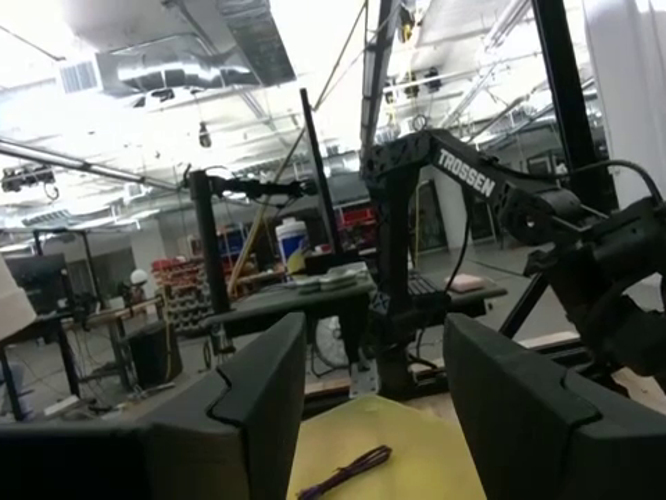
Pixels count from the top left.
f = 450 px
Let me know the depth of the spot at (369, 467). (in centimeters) approx. 49.5 centimeters
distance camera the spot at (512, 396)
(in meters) approx. 0.072 meters
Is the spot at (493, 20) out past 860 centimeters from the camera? nope
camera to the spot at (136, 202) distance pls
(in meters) approx. 4.941 meters
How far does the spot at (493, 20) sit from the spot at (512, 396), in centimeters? approx. 496.3 centimeters
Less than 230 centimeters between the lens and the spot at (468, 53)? nope
